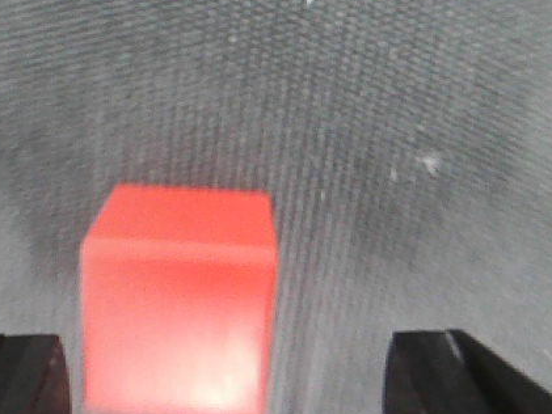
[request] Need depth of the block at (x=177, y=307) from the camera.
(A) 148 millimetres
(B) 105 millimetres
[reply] (B)
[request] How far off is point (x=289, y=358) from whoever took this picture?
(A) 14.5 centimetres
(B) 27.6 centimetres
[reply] (A)
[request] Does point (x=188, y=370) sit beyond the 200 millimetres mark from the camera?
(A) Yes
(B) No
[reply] (B)
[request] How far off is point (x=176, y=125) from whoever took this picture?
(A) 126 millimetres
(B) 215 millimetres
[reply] (A)
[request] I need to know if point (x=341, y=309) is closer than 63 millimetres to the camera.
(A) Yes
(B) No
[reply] (B)
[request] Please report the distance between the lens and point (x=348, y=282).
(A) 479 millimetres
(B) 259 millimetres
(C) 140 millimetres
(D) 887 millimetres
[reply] (C)
